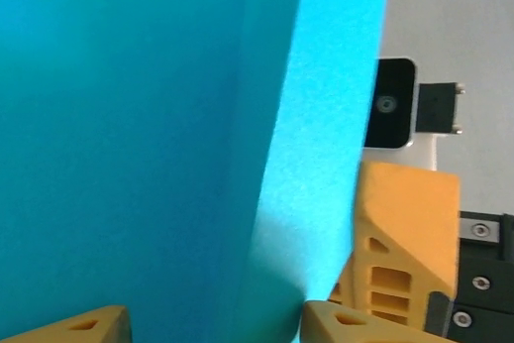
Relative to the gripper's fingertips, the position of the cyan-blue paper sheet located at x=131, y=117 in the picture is higher.
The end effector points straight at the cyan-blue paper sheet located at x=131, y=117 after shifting 2.0 cm left and 4.5 cm up.
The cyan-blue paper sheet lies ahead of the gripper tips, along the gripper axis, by 1.9 cm.
